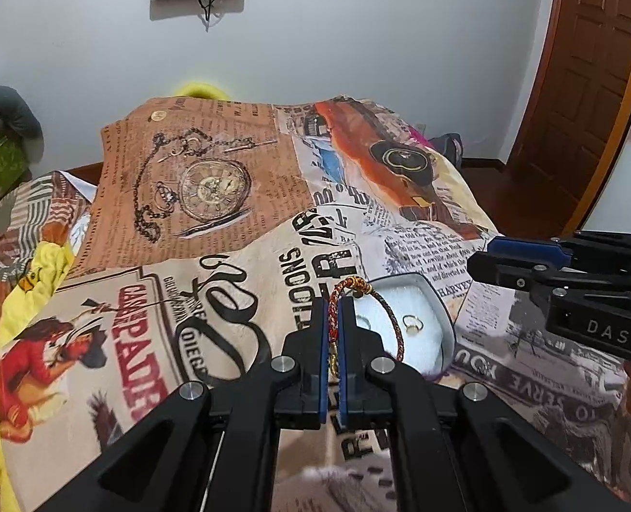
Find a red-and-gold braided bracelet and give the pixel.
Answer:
(384,306)

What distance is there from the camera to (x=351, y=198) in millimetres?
441

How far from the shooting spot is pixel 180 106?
550 millimetres

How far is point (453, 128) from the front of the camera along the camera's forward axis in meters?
1.62

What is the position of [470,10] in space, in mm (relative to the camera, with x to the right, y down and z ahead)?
(840, -1341, 1038)

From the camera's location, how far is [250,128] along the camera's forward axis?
1.855 feet

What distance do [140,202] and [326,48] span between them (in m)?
1.15

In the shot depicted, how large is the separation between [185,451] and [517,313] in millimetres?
314

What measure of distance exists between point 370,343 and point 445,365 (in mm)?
134

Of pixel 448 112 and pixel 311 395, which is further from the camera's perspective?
pixel 448 112

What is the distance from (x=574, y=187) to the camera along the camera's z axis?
50.37 inches

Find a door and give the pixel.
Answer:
[589,65]

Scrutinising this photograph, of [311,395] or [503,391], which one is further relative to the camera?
[503,391]

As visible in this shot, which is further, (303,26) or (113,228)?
(303,26)

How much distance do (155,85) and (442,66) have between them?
149.2cm

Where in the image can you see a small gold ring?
(413,322)

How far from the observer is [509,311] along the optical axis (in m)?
0.26

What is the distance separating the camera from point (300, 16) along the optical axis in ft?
3.21

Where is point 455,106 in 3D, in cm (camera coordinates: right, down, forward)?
(85.1, -90.9, 150.1)

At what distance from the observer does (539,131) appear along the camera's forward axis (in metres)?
1.45
